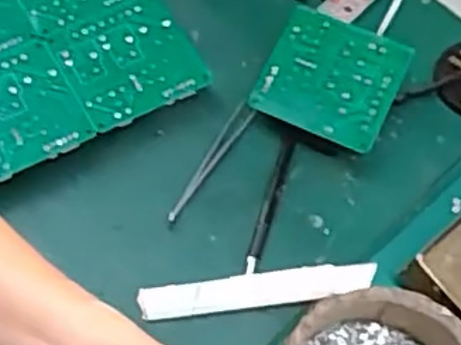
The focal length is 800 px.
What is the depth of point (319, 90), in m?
0.574
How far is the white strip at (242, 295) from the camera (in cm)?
53.2
